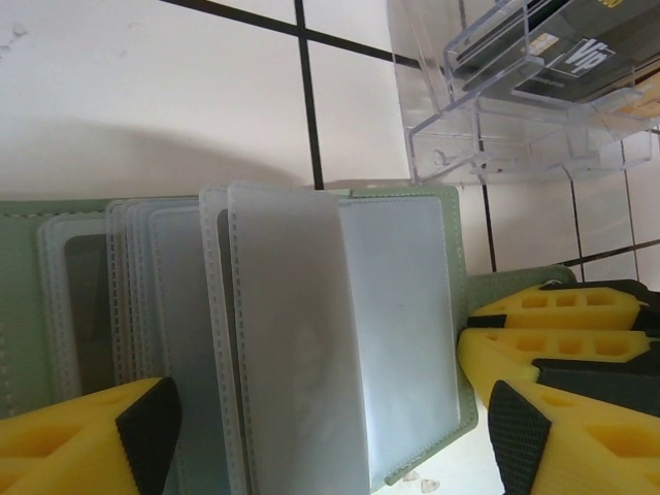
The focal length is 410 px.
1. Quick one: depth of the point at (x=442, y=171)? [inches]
7.0
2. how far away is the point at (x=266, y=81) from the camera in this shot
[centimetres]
12.9
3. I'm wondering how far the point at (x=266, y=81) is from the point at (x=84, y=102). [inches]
2.1
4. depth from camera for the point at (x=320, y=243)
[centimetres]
10.5
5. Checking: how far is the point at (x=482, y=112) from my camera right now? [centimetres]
19.1
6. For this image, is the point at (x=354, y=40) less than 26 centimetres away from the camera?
Yes
